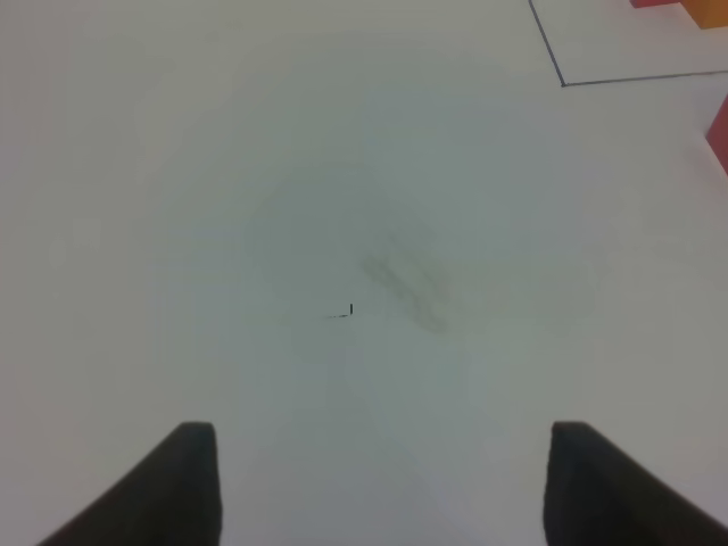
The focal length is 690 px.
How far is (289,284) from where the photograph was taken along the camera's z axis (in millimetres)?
420

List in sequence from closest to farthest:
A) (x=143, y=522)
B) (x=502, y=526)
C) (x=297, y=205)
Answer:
(x=143, y=522) < (x=502, y=526) < (x=297, y=205)

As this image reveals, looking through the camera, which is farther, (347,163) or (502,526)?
(347,163)

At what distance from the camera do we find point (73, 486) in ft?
1.17

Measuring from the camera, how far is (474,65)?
524 mm

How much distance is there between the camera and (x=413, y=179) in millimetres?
464

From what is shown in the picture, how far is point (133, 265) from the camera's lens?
429mm

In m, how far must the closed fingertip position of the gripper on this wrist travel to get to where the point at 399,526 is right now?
0.24

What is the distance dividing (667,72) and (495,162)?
16.0 cm

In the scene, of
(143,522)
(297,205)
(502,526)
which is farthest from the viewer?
(297,205)

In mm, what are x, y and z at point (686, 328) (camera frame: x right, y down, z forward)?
(182, 29, 401)

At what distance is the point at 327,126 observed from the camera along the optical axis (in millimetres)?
491

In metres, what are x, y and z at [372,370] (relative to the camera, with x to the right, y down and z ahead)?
(0.001, 0.052, 0.388)

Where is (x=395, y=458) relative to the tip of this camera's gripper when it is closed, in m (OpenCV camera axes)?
(0.010, 0.065, 0.238)

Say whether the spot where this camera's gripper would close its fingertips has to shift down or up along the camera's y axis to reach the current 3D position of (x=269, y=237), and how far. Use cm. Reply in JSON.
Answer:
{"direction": "up", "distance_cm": 5.6}

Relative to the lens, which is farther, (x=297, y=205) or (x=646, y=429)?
(x=297, y=205)

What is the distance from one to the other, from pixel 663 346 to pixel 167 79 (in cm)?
38.9

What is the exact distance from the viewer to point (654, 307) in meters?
0.41

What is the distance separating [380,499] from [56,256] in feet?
0.82

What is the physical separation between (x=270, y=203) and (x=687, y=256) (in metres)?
0.27

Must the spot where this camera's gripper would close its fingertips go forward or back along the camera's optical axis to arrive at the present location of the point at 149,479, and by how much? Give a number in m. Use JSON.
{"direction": "back", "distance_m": 0.026}

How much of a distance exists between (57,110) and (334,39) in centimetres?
21.2

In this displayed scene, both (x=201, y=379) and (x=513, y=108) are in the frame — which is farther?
(x=513, y=108)

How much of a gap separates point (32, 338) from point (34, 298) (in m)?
0.03

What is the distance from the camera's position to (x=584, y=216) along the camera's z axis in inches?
17.53

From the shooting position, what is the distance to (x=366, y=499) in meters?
0.35

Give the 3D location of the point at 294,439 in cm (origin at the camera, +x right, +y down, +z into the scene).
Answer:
(-4.1, 8.6, 36.8)
